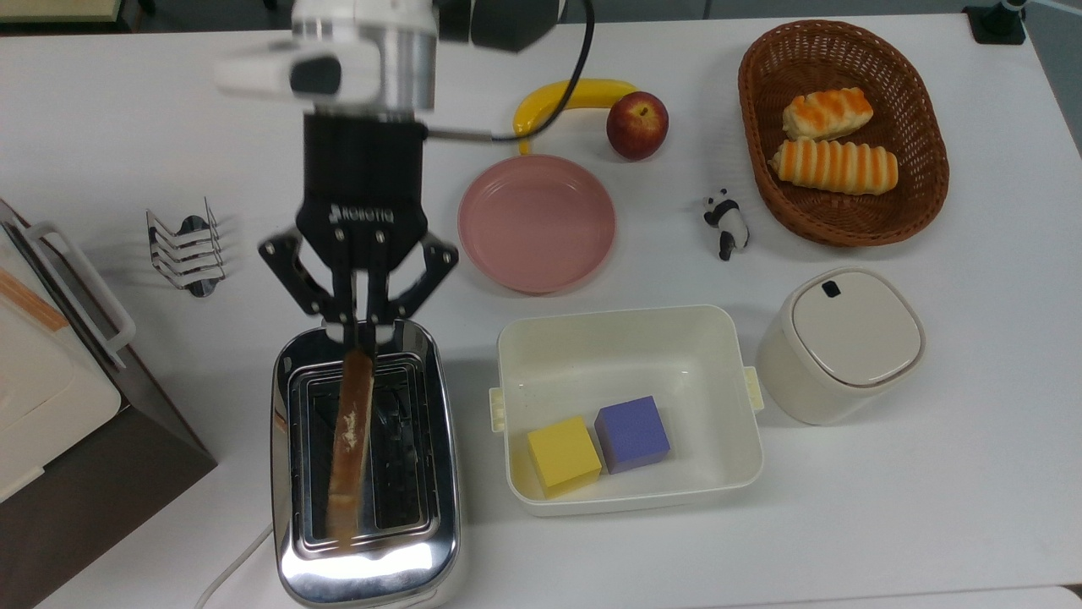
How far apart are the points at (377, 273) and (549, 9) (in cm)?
22.3
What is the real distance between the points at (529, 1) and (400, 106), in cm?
12.6
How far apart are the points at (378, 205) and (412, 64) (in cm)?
9.2
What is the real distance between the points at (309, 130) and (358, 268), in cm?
9.2
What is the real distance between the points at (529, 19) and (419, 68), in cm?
11.2
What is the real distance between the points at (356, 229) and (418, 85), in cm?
10.1
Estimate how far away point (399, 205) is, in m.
0.488
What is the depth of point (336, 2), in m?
0.429
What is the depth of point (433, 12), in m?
0.465
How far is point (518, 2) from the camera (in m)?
0.516
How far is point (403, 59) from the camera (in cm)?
44.6
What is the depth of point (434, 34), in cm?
46.5
